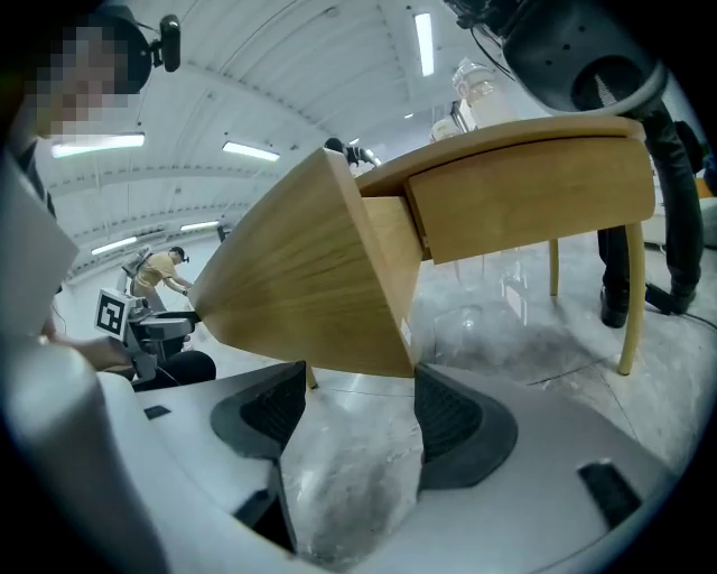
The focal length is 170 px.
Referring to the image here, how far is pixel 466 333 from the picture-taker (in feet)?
1.650

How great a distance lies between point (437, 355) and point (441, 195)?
0.473 metres

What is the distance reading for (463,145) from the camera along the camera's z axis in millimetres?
124

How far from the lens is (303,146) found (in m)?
3.081

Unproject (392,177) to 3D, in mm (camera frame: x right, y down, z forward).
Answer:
(39, -123, 177)

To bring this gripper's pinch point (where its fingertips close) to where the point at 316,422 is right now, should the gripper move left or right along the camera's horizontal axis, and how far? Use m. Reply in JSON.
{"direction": "left", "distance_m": 0.109}

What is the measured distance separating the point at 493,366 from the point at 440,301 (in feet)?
1.380

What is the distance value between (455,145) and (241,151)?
3517 mm

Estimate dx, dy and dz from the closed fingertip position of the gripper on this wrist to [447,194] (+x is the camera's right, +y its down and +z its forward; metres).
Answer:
(0.111, -0.157, 0.065)

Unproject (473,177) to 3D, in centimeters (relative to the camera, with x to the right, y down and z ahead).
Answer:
(12.9, -11.9, 15.1)

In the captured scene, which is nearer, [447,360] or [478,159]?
[478,159]

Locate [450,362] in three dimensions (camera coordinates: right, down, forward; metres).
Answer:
(0.267, 0.232, 0.430)

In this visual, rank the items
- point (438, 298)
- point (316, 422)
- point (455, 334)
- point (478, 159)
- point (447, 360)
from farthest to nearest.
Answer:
1. point (438, 298)
2. point (455, 334)
3. point (447, 360)
4. point (316, 422)
5. point (478, 159)

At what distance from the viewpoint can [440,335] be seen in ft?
1.807

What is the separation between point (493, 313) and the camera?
0.519 meters

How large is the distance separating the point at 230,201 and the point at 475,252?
589.2 centimetres

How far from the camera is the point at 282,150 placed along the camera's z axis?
2.967 m

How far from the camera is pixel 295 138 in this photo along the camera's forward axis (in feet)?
8.941

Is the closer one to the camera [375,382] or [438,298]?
[375,382]

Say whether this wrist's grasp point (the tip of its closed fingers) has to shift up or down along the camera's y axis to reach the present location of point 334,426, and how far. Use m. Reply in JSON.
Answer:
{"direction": "down", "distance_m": 0.314}

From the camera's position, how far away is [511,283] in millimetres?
613

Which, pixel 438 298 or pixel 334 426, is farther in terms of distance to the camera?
pixel 438 298

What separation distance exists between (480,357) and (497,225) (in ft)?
1.345

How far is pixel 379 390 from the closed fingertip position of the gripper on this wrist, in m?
0.397

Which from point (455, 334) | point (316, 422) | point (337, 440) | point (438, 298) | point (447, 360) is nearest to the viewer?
point (337, 440)

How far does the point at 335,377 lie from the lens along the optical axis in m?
0.516

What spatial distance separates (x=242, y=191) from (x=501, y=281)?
5.601 m
